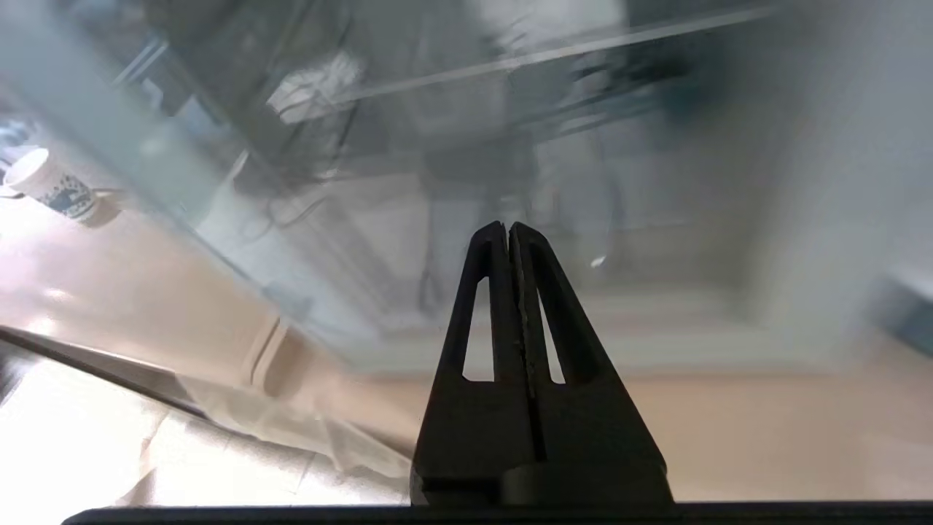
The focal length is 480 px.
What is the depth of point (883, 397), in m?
0.32
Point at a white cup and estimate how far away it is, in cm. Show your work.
Pixel: (47, 173)
Edges: (43, 204), (62, 167)
Size in pixels = √((62 − 43)² + (204 − 167)²) = 42 px
True size ≈ 6.8 cm
Distance = focal length × true size / size in pixels = 480 × 6.8 / 42 = 77.7 cm
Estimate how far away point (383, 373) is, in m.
0.44
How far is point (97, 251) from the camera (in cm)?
72.0
